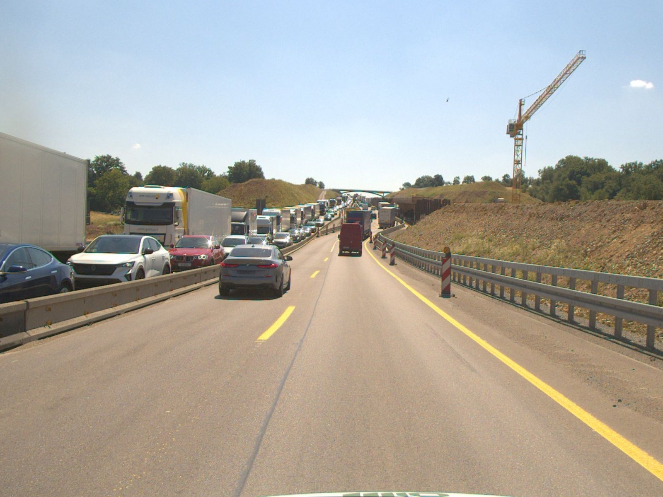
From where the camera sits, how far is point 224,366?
8.34 metres

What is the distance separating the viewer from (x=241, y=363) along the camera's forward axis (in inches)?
345

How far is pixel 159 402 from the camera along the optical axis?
646cm

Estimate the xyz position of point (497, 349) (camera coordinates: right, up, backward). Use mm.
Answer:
(2544, -1475, -10177)

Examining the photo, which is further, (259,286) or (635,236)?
(635,236)

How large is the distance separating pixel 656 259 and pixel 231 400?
885 inches

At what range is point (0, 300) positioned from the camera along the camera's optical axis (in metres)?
10.5

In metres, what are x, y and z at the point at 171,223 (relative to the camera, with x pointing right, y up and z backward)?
(-7.82, 1.15, -33.03)

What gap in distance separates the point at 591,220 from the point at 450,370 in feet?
102

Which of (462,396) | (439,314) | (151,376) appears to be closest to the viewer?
(462,396)

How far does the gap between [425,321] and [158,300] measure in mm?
6774

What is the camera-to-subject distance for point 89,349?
9.61m

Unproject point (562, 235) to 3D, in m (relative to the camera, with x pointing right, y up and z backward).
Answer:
(13.33, 0.72, -38.05)

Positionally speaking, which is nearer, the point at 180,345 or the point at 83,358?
the point at 83,358

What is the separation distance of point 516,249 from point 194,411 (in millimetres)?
37220

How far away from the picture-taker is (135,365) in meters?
8.45

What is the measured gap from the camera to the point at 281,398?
665cm

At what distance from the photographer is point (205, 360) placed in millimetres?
8886

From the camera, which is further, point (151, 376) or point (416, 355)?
point (416, 355)

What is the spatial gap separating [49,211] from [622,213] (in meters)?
27.3

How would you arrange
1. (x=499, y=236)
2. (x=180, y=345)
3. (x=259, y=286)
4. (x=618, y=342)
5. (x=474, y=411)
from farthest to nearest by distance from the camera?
1. (x=499, y=236)
2. (x=259, y=286)
3. (x=618, y=342)
4. (x=180, y=345)
5. (x=474, y=411)

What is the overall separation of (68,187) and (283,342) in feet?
43.0

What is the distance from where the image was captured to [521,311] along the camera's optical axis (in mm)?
16683
